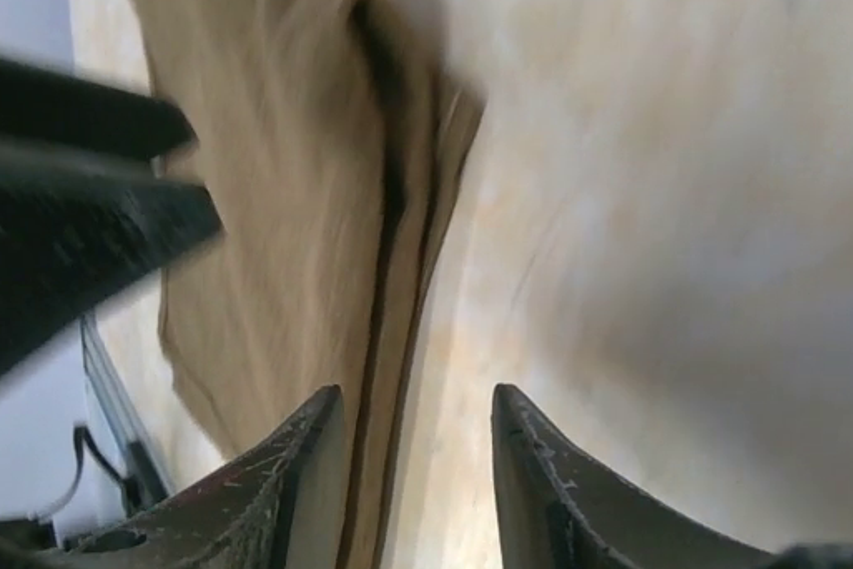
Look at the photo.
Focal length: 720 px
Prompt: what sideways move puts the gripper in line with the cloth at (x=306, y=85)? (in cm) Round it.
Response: Left: 3 centimeters

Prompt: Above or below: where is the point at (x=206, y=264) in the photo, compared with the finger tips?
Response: Above

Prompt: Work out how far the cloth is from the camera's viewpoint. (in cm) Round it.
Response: ~17 centimeters

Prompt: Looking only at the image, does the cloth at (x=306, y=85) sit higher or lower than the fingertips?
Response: Higher

